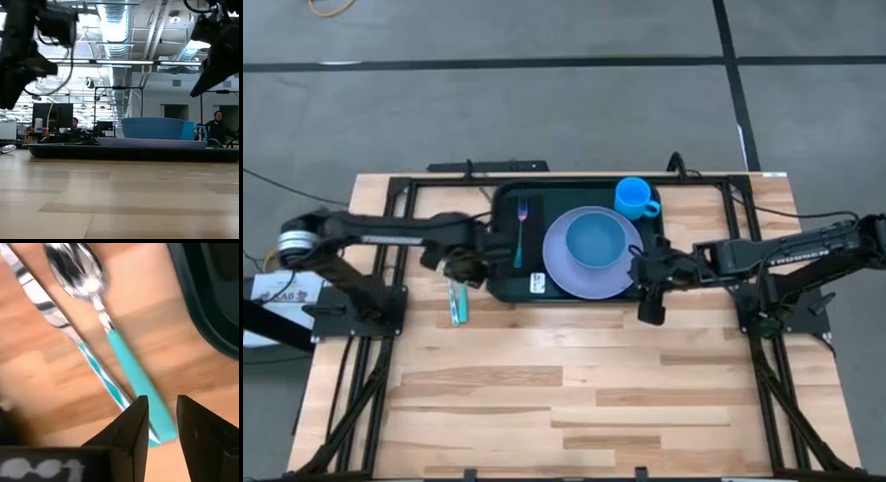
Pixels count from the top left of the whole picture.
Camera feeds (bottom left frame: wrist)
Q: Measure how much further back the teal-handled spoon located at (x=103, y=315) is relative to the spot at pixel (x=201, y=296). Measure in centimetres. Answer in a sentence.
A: The gap is 3.5 cm.
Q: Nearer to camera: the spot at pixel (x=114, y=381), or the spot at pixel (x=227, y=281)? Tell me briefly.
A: Should be the spot at pixel (x=227, y=281).
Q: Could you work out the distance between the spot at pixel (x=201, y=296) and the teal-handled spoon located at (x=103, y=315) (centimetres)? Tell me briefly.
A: About 7.9 cm apart.
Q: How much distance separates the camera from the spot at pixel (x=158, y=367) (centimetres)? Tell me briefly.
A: Looks like 19.4 cm.
